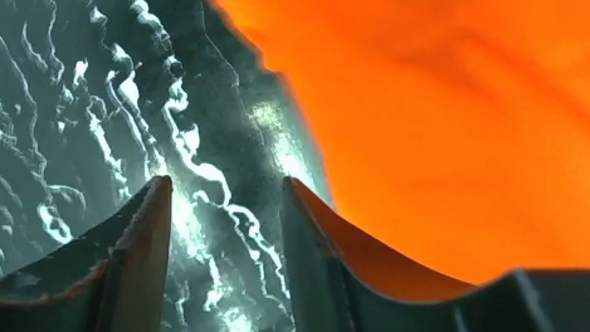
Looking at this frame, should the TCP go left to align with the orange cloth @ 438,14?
no
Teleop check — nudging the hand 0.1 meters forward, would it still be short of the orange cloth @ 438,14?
no
